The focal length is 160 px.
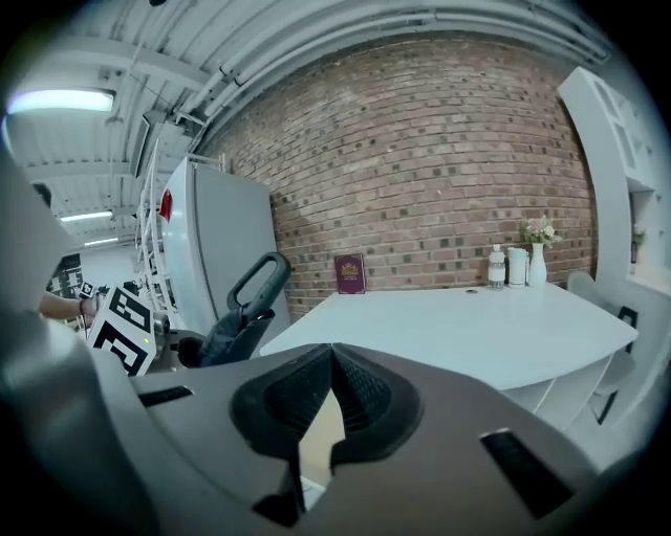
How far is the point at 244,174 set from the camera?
44.06 inches

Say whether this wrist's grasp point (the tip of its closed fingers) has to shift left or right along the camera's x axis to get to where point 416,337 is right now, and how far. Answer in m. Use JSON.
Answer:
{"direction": "right", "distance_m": 0.254}

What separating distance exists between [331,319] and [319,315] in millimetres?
80

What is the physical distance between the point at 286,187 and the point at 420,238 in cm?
88.9

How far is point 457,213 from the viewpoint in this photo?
62.8 centimetres

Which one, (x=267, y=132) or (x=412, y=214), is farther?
(x=267, y=132)

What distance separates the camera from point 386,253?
81.2 cm

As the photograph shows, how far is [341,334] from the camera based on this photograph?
50.5cm

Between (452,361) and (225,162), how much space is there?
1912mm

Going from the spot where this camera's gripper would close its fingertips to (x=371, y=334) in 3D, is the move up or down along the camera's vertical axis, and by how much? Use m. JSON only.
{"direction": "down", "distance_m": 0.162}

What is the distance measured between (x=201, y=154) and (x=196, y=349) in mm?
2433

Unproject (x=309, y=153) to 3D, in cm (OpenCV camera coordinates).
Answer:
(-14.3, -72.6, 86.6)

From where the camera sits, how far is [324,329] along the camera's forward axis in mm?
555

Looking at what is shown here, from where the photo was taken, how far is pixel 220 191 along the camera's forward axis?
0.649 meters

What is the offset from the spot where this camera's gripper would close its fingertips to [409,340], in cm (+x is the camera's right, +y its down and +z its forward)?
(22.9, 15.8, 29.8)

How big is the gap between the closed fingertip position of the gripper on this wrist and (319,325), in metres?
0.518

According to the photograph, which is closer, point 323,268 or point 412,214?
point 412,214

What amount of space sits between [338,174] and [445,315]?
873mm

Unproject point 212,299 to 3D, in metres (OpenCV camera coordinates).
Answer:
(-0.544, 0.146, 0.607)

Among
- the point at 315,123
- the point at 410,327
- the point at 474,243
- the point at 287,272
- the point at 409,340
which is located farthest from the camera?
the point at 315,123

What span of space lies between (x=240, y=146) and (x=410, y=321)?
1.791 metres

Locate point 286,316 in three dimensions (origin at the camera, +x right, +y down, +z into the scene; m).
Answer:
(-0.325, 0.350, 1.074)

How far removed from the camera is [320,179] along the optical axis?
2.876 feet

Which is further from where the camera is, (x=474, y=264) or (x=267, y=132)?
(x=267, y=132)

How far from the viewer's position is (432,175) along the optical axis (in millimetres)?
639

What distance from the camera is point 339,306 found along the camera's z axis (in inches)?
29.51

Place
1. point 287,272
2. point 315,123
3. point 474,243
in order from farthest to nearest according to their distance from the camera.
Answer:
point 315,123 → point 474,243 → point 287,272
